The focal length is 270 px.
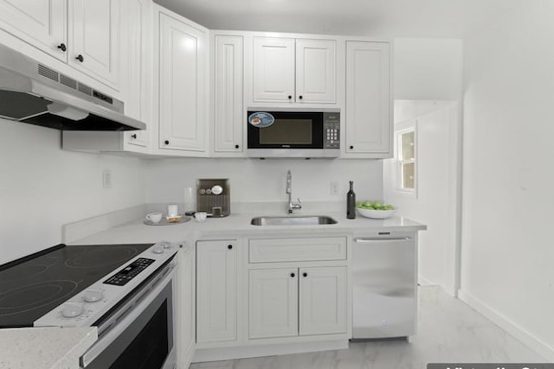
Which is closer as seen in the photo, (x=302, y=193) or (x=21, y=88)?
(x=21, y=88)

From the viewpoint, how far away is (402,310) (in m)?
1.97

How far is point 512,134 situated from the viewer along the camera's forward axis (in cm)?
208

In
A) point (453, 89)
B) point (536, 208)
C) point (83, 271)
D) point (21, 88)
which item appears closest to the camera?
point (21, 88)

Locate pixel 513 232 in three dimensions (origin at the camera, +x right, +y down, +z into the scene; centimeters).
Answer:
(185, 37, 208)

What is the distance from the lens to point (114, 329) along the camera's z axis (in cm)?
89

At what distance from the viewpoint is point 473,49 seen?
2449 mm

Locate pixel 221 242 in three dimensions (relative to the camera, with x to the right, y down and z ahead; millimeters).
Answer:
(-363, 385, 1842)

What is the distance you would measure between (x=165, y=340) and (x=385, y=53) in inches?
96.9

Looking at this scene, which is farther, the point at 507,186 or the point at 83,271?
the point at 507,186

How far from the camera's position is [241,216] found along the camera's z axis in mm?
2343

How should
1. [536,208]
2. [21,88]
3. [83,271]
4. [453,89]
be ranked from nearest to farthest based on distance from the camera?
[21,88] < [83,271] < [536,208] < [453,89]

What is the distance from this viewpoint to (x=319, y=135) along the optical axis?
214cm

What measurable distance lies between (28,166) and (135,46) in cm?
87

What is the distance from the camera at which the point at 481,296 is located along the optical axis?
95.4 inches

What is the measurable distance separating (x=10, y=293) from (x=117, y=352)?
397mm

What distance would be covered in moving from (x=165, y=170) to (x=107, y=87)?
1161mm

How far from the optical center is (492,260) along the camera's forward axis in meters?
2.29

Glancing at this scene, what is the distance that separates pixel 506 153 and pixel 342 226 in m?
1.51

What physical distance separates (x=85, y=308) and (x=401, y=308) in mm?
1931

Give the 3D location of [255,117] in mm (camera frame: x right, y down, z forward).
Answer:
(-160, -527, 2130)

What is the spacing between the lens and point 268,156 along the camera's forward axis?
2153 mm
